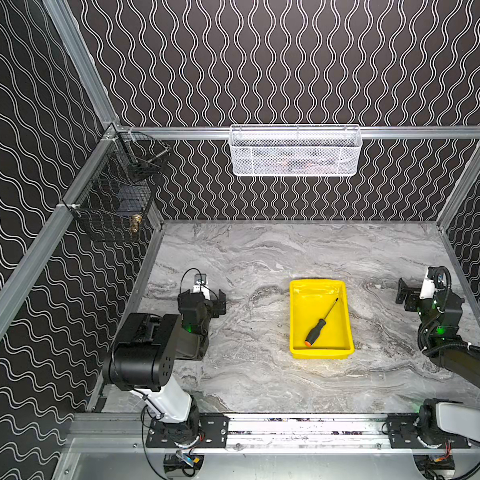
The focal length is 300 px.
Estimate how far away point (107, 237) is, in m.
0.916
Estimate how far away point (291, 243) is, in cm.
116.5
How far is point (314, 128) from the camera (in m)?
0.970
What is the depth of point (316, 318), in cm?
94.9
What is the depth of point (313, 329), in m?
0.917
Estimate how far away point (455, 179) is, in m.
1.103
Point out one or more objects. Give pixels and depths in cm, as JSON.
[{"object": "black orange screwdriver", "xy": [313, 335], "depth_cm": 90.1}, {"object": "clear wire mesh basket", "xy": [275, 146], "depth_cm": 60.8}, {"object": "yellow plastic bin", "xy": [320, 324], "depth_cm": 93.3}, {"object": "black wire basket", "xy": [114, 203], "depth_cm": 95.3}]
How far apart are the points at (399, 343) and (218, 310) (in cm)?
55.8
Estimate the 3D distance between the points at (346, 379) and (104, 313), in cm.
75.1
